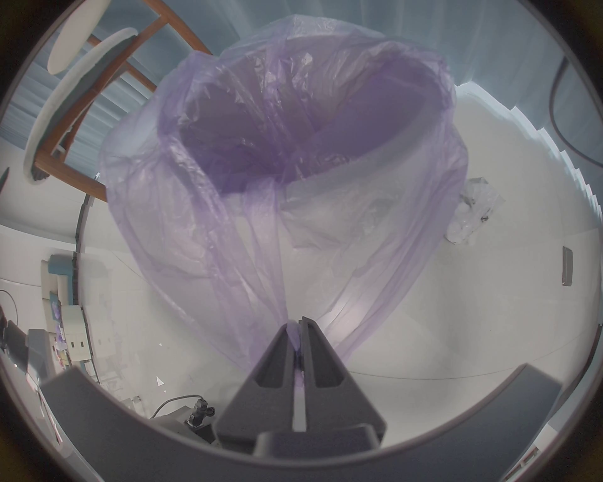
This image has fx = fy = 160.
Q1. does the camera sit more than 40 centimetres from the spot at <397, 303>
(Y/N)
A1. N

Q2. What's the distance to the spot at <354, 369> from the camera position? Use a full sentence.
A2. The camera is separated from the spot at <354, 369> by 24.4 centimetres.

Q3. Depth reading at the spot at <383, 358>? Use a full sentence.
A3. The estimated depth of the spot at <383, 358> from the camera is 23.5 centimetres.

Q4. camera to the spot at <238, 378> distance pls
Use a full sentence.
A4. The distance between the lens and the spot at <238, 378> is 29.5 centimetres.

Q5. Using depth, how far is the spot at <397, 303> from the spot at <445, 243>? Use a full sentence.
A5. Measured in 3D, the distance from the spot at <397, 303> to the spot at <445, 243> is 14.7 centimetres.

Q6. What distance separates the spot at <238, 378> from the spot at <354, 369>? Use a full sentence.
A6. The vector from the spot at <238, 378> to the spot at <354, 369> has a length of 26.5 centimetres.

Q7. Find the depth of the spot at <436, 317>. Use a full sentence.
A7. The distance from the camera to the spot at <436, 317> is 22.4 centimetres.

